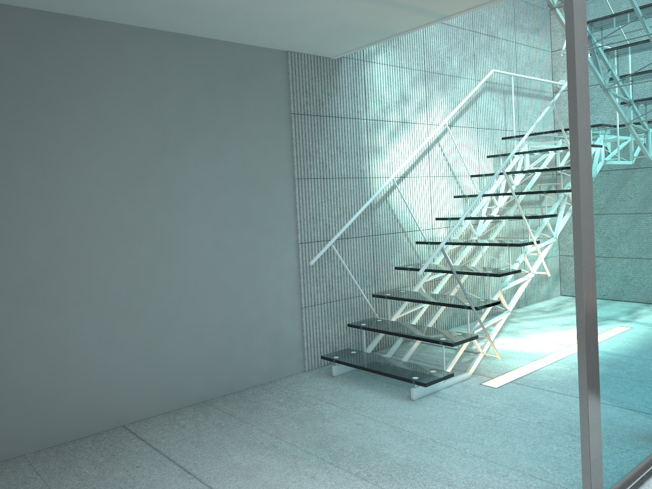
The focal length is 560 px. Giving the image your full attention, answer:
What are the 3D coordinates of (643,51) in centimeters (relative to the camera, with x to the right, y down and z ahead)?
(117, -64, 209)

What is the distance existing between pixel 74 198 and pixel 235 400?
136cm

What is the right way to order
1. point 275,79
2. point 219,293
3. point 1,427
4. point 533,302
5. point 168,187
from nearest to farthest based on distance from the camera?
1. point 1,427
2. point 168,187
3. point 219,293
4. point 275,79
5. point 533,302

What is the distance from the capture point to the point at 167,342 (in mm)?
2967

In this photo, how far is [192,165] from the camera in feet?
10.1

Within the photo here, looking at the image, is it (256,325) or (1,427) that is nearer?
(1,427)

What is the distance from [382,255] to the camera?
400 cm

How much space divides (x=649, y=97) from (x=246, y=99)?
2.06 meters

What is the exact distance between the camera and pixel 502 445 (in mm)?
2360

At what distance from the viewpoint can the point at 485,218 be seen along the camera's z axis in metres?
3.89

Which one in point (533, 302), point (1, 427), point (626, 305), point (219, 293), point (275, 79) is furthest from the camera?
point (533, 302)

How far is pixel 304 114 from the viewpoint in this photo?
3.57 m

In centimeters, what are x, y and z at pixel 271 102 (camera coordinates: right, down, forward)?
(-33, -74, 341)

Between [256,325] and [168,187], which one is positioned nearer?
[168,187]

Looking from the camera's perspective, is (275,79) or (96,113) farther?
(275,79)

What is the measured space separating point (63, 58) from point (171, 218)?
914 mm

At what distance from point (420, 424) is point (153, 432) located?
1.27 meters

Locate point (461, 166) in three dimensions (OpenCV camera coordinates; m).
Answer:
(1.11, -0.48, 4.62)

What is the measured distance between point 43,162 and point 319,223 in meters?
1.66

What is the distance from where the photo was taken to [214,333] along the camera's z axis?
10.3 feet

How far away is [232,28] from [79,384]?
1.95 metres

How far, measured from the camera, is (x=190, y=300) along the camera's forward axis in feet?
10.0

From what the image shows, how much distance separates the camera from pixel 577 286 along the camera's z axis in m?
1.76
